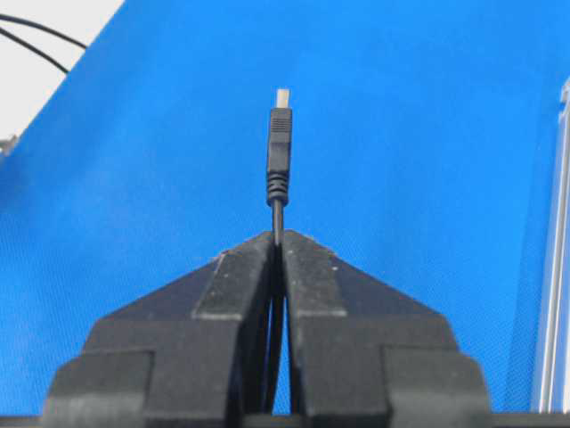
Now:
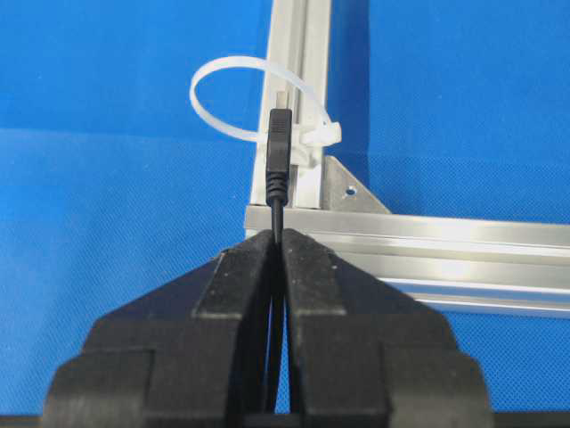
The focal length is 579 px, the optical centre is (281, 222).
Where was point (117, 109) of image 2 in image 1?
out of view
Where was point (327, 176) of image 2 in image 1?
out of view
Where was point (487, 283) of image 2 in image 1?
out of view
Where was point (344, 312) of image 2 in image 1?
on the gripper
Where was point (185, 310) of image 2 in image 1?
on the gripper
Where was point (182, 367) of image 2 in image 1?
on the gripper
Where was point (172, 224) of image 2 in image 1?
out of view
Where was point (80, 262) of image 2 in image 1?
out of view
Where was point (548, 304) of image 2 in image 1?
out of view
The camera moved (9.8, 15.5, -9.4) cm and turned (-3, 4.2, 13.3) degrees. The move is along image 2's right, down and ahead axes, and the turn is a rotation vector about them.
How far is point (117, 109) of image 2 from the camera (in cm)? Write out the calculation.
Same point in image 1: out of view, so can't triangulate
Estimated depth: about 29.8 cm
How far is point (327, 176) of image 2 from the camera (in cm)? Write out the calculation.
Same point in image 1: out of view, so can't triangulate
Estimated depth: about 24.9 cm
